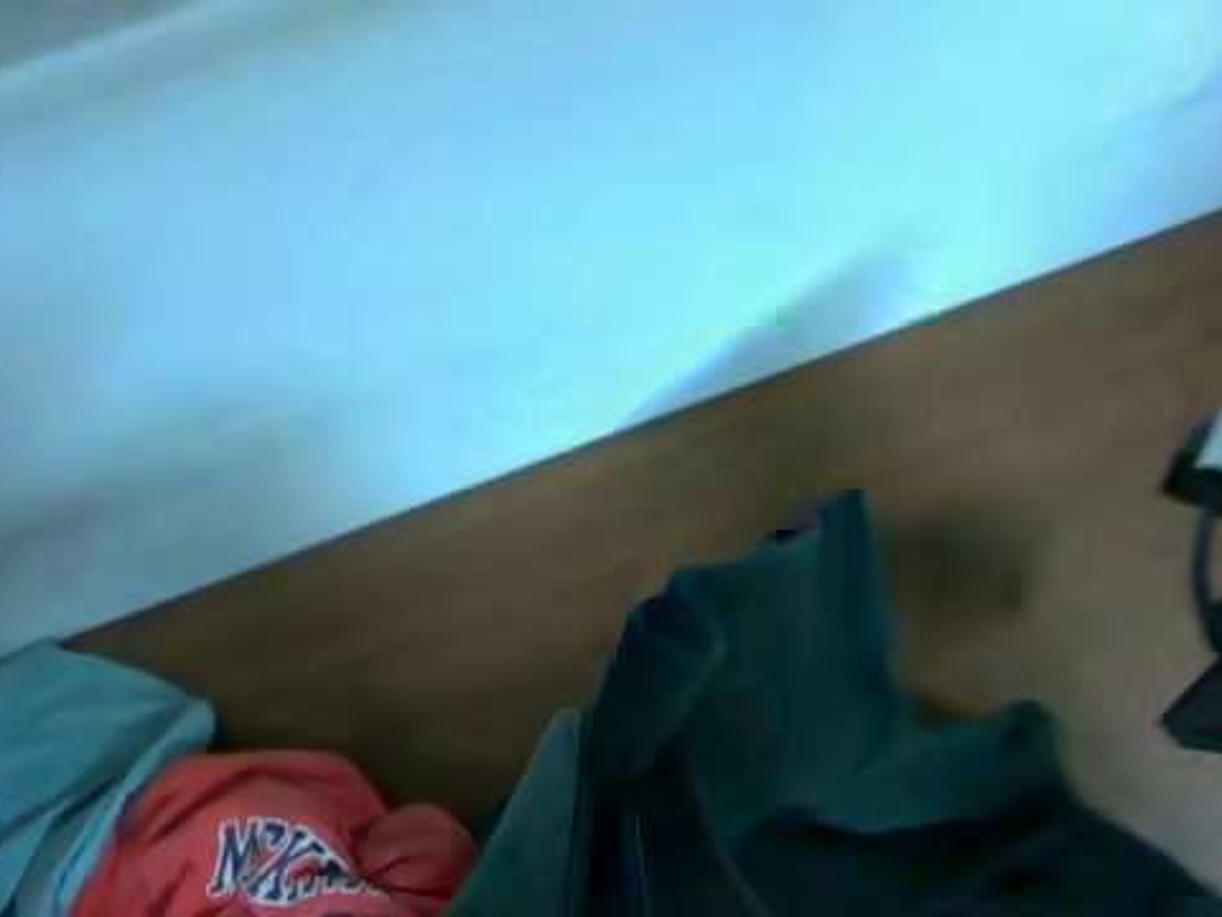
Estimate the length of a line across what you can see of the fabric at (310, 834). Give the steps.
True size ≈ 21.1 cm
Edges: (115, 834), (467, 834)
Size in pixels = 467 − 115 = 352 px
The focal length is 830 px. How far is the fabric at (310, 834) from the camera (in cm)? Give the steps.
Depth = focal length × true size / size in pixels = 830 × 21.1 / 352 = 49.8 cm
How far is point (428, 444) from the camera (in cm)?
57.0
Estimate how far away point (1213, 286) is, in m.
0.624
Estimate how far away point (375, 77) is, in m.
0.348
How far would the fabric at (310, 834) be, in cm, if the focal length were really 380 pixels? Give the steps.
Depth = focal length × true size / size in pixels = 380 × 21.1 / 352 = 22.8 cm
